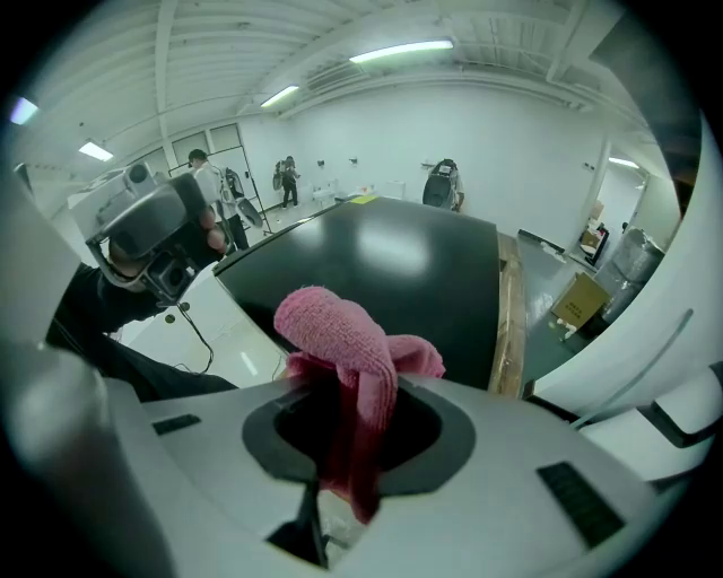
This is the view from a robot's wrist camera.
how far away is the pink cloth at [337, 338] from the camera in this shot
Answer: The depth of the pink cloth at [337, 338] is 7.3 centimetres.
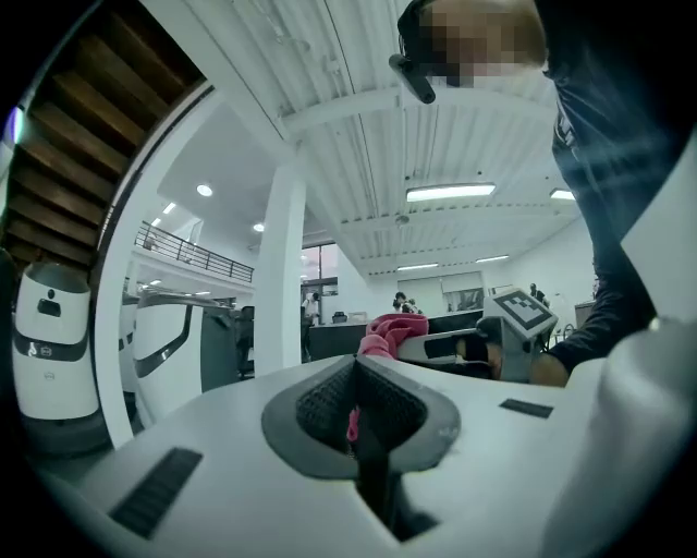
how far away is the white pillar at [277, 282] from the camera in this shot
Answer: The depth of the white pillar at [277, 282] is 103.6 centimetres.
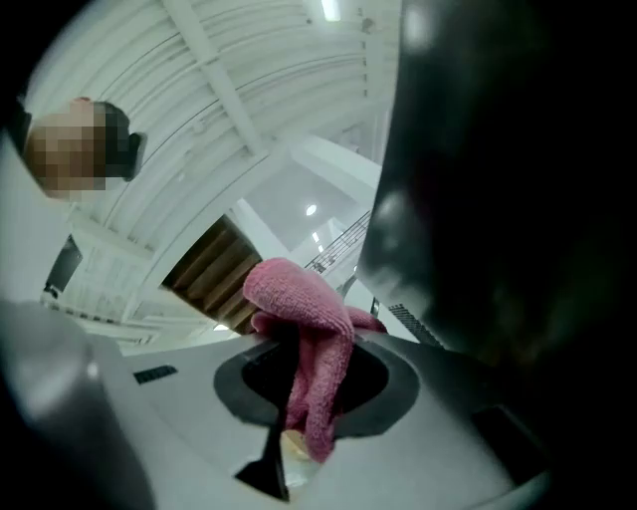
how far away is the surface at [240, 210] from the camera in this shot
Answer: The depth of the surface at [240, 210] is 142.8 centimetres.
